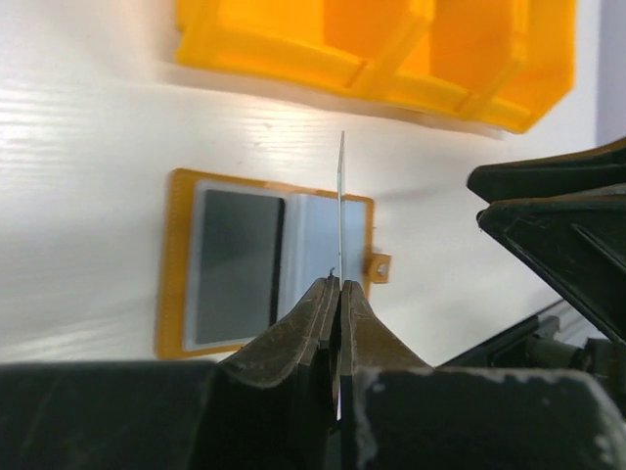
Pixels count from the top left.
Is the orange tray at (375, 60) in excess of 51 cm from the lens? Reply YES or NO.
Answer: NO
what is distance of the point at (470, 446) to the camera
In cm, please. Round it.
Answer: 3 cm
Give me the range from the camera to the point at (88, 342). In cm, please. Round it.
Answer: 21 cm
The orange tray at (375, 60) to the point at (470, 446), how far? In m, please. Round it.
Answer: 0.25 m
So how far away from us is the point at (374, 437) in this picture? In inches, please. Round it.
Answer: 1 in
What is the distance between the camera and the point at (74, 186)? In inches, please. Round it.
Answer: 8 in
